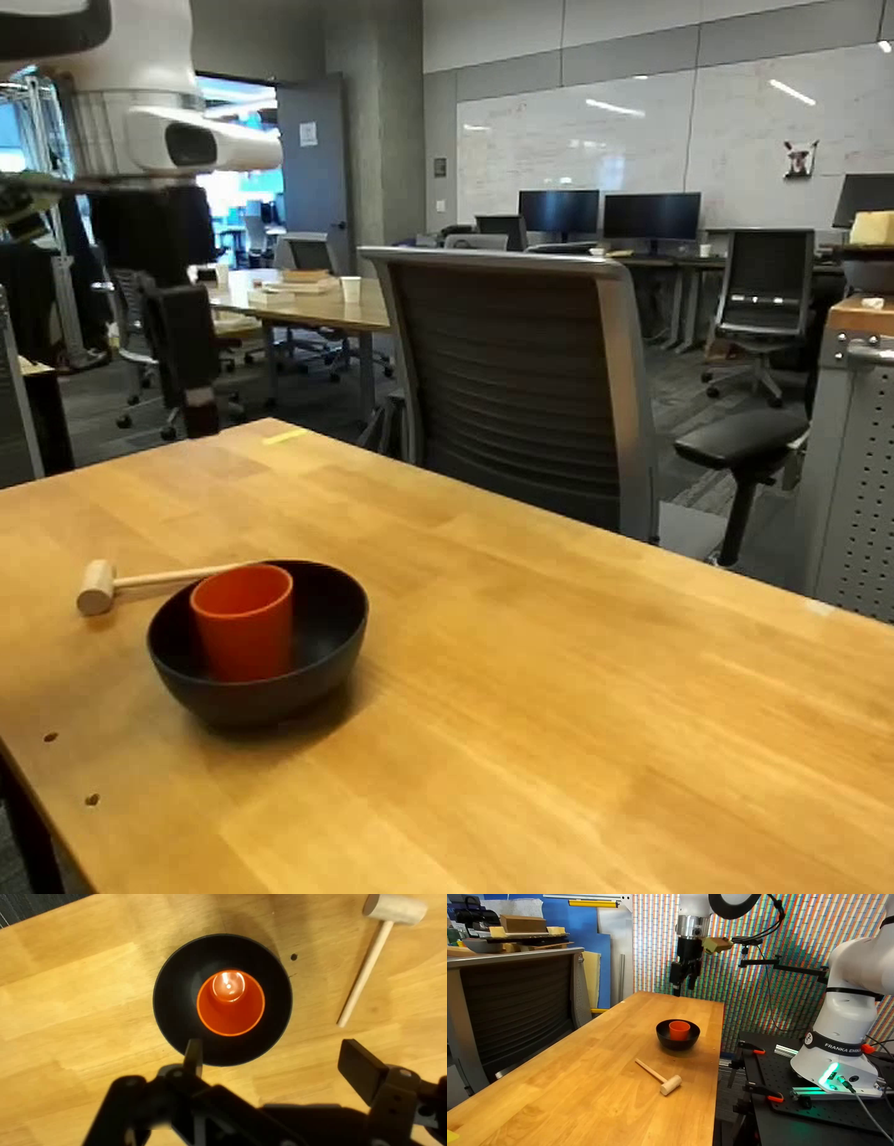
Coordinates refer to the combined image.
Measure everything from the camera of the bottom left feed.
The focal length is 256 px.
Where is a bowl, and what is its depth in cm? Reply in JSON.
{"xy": [174, 999], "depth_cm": 35.9}
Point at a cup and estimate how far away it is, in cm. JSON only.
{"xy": [230, 1014], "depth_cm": 37.1}
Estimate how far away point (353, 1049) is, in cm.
14.4
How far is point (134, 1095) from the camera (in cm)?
9.9
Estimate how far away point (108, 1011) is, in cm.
40.6
